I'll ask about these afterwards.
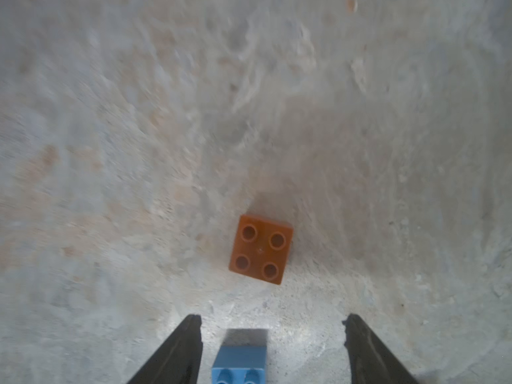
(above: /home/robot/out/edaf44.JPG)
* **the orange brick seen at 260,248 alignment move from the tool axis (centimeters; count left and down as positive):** [0.7, -0.3]
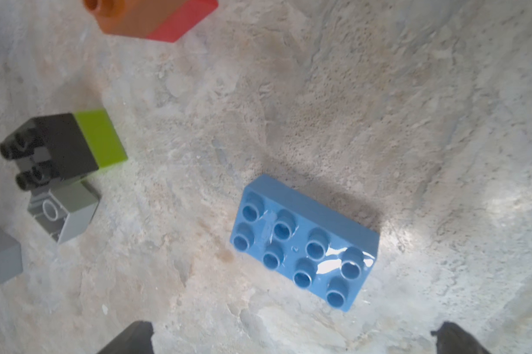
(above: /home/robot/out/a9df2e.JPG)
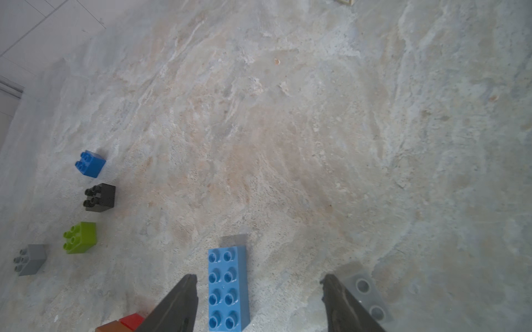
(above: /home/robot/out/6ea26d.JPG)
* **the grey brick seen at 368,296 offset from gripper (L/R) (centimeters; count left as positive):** -7.7
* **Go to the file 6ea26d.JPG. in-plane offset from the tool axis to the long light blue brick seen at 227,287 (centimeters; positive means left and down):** [2.8, 7.1]
